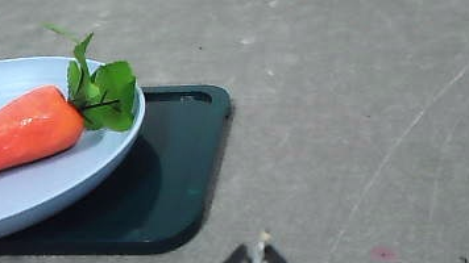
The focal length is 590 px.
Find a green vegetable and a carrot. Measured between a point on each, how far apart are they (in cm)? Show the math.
Green vegetable: pixel (102, 94), depth ≈ 36.9 cm
Carrot: pixel (40, 124), depth ≈ 34.7 cm
Difference in the image plane ≈ 3.6 cm
Depth difference = 36.9 - 34.7 = 2.2 cm
Total distance = √(difference in the image plane² + depth difference²) = √(3.6² + 2.2²) = 4.2 cm
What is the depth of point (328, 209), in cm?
32.1
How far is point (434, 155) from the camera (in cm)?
35.2
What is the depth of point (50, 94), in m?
0.361
